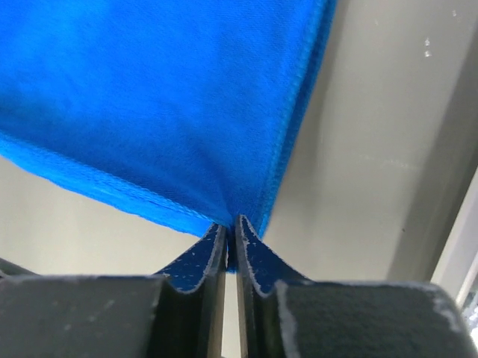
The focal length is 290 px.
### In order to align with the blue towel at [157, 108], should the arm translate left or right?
Left.

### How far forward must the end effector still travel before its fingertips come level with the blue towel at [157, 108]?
0.079 metres.

